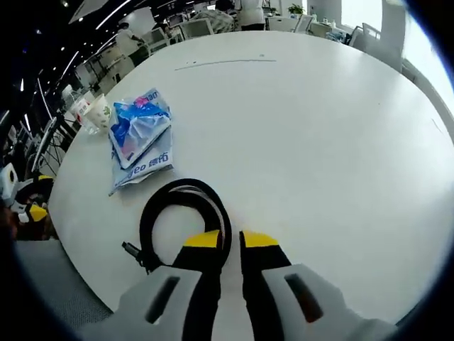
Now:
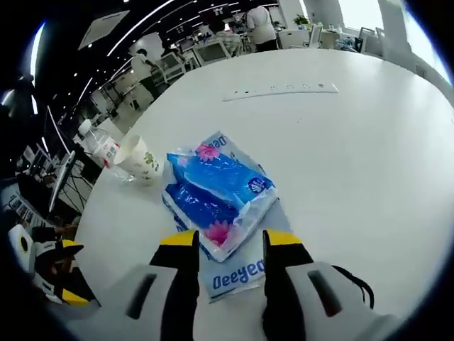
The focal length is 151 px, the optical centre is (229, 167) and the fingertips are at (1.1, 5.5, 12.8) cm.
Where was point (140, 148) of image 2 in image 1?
[101, 103]
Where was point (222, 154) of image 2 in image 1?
[149, 102]
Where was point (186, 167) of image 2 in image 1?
[125, 112]
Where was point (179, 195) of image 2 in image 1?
[117, 131]
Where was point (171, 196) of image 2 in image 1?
[113, 132]
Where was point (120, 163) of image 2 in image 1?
[86, 114]
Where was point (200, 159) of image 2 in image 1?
[136, 107]
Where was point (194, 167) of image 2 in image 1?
[130, 112]
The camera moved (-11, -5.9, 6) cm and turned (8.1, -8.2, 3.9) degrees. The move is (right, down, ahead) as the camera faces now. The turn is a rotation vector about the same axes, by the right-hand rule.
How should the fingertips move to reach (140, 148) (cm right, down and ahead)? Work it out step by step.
Match in image 1: (101, 103)
Lens distortion: too large to triangulate
Depth ~ 21.6 cm
Right of the camera ~ -14.6 cm
Down from the camera ~ -3.1 cm
Offset = (right, down, depth) - fingertips = (-14.6, -3.1, 21.6) - (1.1, 5.5, 12.8) = (-15.7, -8.6, 8.8) cm
Between the fingers? no
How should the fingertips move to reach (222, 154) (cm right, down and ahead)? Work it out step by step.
Match in image 1: (149, 102)
Lens distortion: too large to triangulate
Depth ~ 20.4 cm
Right of the camera = (x - centre x) * depth / focal length = (222 - 229) * 20.4 / 151 = -0.9 cm
Down from the camera = (y - centre y) * depth / focal length = (154 - 167) * 20.4 / 151 = -1.8 cm
Offset = (right, down, depth) - fingertips = (-0.9, -1.8, 20.4) - (1.1, 5.5, 12.8) = (-2.0, -7.3, 7.6) cm
Between the fingers? no
